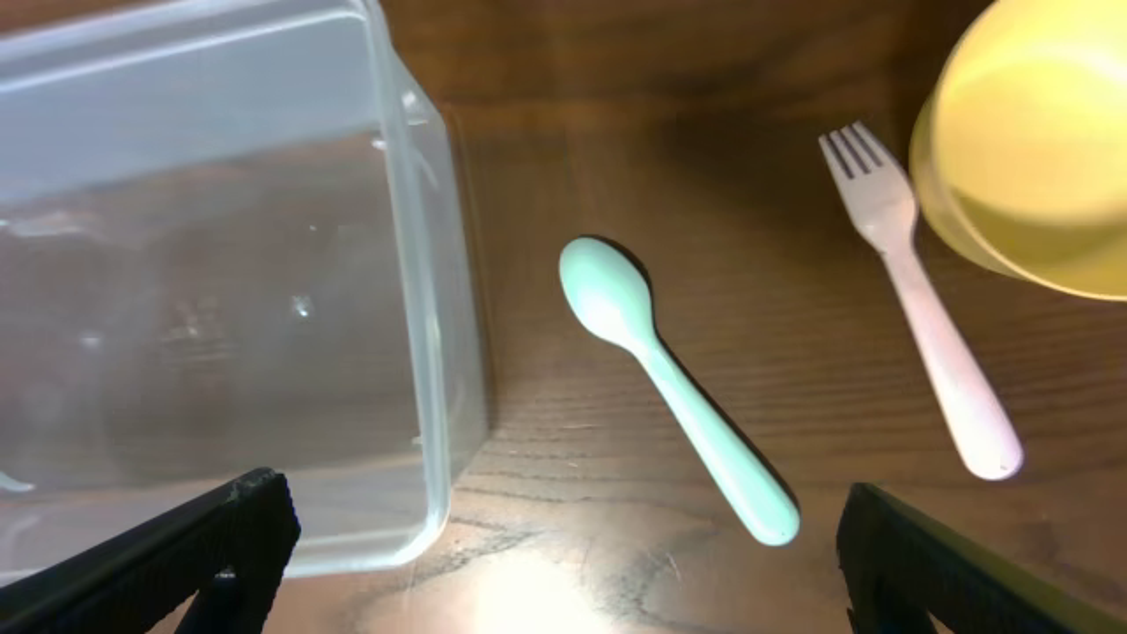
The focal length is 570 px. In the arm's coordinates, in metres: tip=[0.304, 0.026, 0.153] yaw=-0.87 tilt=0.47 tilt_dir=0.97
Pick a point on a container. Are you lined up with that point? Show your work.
Container: at (240, 328)
Going straight down, the gripper lands at: (608, 402)
Offset right in the picture ~ -0.184 m
Offset up in the picture ~ 0.032 m
Picture right, in the arm's axes = (cos(yaw), sin(yaw)) = (cos(-0.87), sin(-0.87)) = (0.645, -0.764)
Picture up, in the arm's axes = (-sin(yaw), cos(yaw)) = (0.764, 0.645)
Move = offset right * picture right + offset up * picture up = -0.184 * (0.645, -0.764) + 0.032 * (0.764, 0.645) = (-0.094, 0.161) m
Goal = tip + move = (0.304, 0.026) + (-0.094, 0.161) = (0.210, 0.187) m
Distance to move = sqrt((-0.094)**2 + 0.161**2) = 0.186 m
Lined up (within 0.02 m)? 0.186 >= 0.02, so no
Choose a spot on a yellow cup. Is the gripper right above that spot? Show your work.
Yellow cup: at (1018, 138)
Going straight down, the gripper lands at: (608, 402)
Offset right in the picture ~ 0.169 m
Offset up in the picture ~ 0.114 m
Picture right, in the arm's axes = (cos(yaw), sin(yaw)) = (cos(-0.87), sin(-0.87)) = (0.645, -0.764)
Picture up, in the arm's axes = (-sin(yaw), cos(yaw)) = (0.764, 0.645)
Move = offset right * picture right + offset up * picture up = 0.169 * (0.645, -0.764) + 0.114 * (0.764, 0.645) = (0.196, -0.056) m
Goal = tip + move = (0.304, 0.026) + (0.196, -0.056) = (0.500, -0.030) m
Distance to move = sqrt(0.196**2 + (-0.056)**2) = 0.204 m
Lined up (within 0.02 m)? 0.204 >= 0.02, so no
